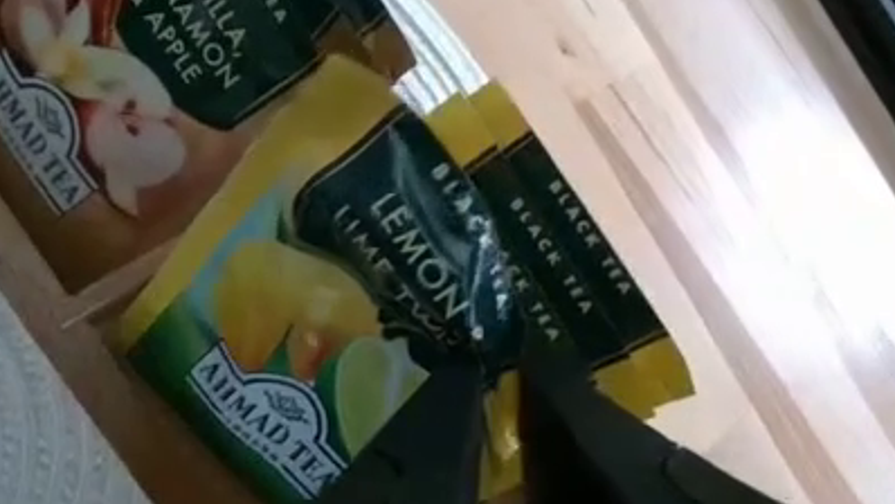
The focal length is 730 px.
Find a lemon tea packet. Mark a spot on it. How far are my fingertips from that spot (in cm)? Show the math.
Where the fingertips would meet: pixel (510, 382), depth ≈ 10.9 cm
Lemon tea packet: pixel (327, 286), depth ≈ 11.4 cm
Ahead = object depth - fingertip depth = 11.4 - 10.9 = 0.5 cm
Right of the fingertips ≈ -2.8 cm
Down from the fingertips ≈ -1.4 cm
Distance = sqrt(ahead^2 + right^2 + down^2) = sqrt(0.5^2 + (-2.8)^2 + (-1.4)^2) = 3.2 cm
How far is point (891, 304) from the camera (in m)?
0.27
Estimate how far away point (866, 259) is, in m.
0.27
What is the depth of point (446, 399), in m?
0.09
